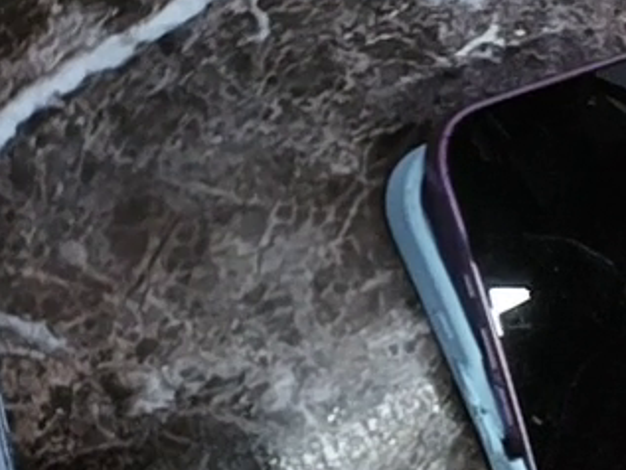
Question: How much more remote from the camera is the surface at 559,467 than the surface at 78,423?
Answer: 2cm

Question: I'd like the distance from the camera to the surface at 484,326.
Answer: 13cm

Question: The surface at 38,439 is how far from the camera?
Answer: 11cm

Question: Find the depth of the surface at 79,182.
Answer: 12cm

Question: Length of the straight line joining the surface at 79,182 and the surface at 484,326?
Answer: 8cm

